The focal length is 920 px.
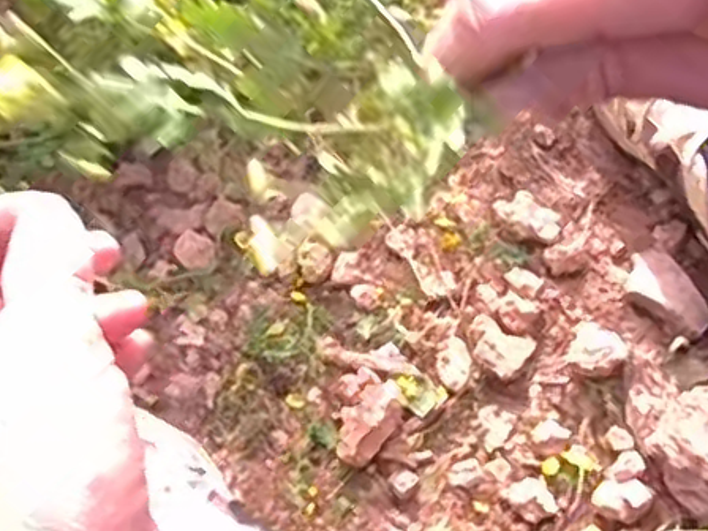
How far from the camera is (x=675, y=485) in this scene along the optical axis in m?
0.525

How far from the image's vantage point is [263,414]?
58.7cm

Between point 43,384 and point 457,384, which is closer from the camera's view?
point 43,384

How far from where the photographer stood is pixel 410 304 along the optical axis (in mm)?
604

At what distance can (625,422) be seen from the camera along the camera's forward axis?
1.826 ft

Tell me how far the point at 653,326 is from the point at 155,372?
32.0 cm

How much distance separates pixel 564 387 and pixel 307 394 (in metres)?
0.164

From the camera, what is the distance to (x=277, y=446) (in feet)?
1.902

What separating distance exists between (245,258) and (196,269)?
0.034 meters

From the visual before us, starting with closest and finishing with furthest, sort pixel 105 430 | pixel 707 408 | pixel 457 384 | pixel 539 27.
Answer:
pixel 539 27, pixel 105 430, pixel 707 408, pixel 457 384

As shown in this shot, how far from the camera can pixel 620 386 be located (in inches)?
22.23

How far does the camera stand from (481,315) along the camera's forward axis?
23.32 inches

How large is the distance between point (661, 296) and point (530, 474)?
0.456ft

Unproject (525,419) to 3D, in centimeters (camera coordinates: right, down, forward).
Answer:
(10.7, 9.6, 56.8)

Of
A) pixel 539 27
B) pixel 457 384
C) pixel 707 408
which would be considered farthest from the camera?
pixel 457 384

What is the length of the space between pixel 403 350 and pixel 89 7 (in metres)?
0.314

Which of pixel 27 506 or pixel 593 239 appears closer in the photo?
pixel 27 506

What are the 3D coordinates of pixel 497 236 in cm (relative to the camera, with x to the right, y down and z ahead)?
(9.6, -2.0, 61.0)

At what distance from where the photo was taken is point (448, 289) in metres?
0.594

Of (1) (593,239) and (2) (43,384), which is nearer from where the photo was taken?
(2) (43,384)

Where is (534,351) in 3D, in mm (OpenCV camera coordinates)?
(117, 56, 587)

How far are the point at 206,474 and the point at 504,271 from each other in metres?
0.233

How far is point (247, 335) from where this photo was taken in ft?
1.988
